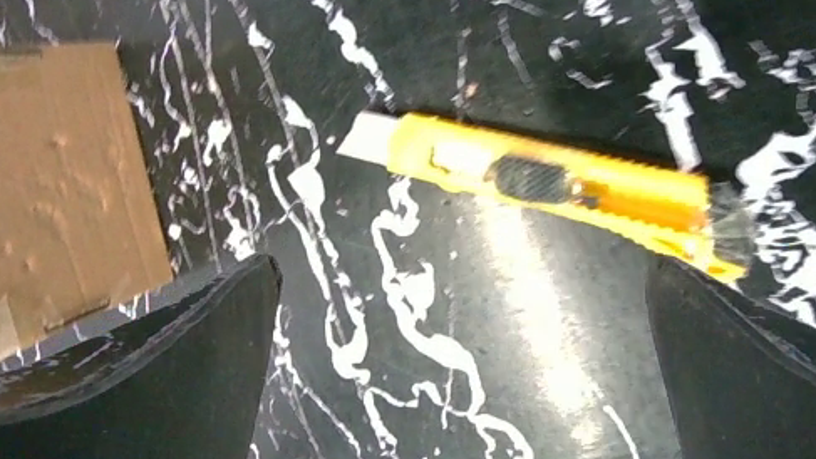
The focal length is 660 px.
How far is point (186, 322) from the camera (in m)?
0.103
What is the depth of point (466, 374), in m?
0.262
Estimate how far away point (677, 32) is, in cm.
20.5
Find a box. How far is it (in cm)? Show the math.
Pixel: (49, 240)
Edge pixels: (51, 46), (51, 330)
Size in the image = 330 - 46 = 284 px
True size: about 11.2 cm
Distance from the camera = focal length * true size / size in the image = 660 * 11.2 / 284 = 26.0 cm
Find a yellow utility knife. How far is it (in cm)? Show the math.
Pixel: (671, 211)
Edge pixels: (362, 113), (753, 241)
Size in the image = sqrt((753 - 362)^2 + (241 - 113)^2) = 411 px
True size: about 14.2 cm
Distance from the camera = focal length * true size / size in the image = 660 * 14.2 / 411 = 22.8 cm
